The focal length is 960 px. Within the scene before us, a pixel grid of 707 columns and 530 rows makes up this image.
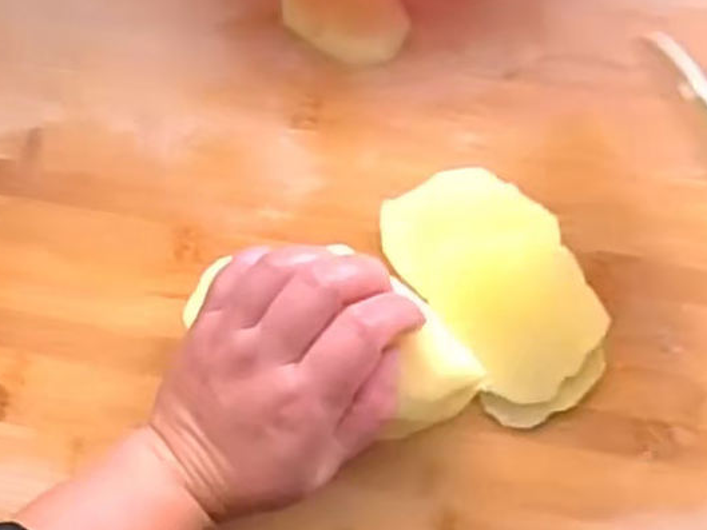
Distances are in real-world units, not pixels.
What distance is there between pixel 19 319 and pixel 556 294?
24.9cm

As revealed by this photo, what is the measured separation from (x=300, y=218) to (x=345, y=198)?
0.03 meters

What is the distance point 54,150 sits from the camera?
0.46 m

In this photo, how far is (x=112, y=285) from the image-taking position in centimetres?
46.0

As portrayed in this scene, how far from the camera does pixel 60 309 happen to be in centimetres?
45.5

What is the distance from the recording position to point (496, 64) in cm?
49.9

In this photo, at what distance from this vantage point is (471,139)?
497mm

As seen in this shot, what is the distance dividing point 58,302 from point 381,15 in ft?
0.69

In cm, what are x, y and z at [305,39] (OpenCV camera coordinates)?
(-2.7, -11.1, 48.6)

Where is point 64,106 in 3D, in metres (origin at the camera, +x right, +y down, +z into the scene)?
(-0.145, -0.081, 0.468)

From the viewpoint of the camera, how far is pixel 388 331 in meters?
0.37

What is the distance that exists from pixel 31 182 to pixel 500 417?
0.25m

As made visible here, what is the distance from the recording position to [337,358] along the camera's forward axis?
14.33 inches

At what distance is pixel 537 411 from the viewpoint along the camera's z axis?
18.66 inches

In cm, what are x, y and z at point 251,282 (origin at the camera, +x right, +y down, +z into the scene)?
(-4.1, 0.7, 37.8)

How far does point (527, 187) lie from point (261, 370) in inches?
7.52

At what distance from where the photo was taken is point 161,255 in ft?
1.51

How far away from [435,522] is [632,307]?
136 mm
